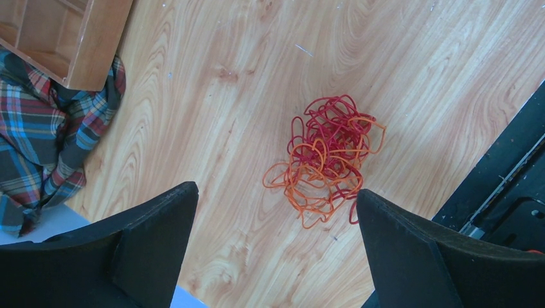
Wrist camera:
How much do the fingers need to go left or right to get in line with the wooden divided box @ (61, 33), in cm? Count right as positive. -29.3
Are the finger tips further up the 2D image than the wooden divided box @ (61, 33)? no
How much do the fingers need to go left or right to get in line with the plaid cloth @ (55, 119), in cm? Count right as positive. -29.9
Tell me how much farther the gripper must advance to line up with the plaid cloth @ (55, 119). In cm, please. 18.6
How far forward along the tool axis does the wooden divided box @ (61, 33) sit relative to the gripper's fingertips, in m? 0.274
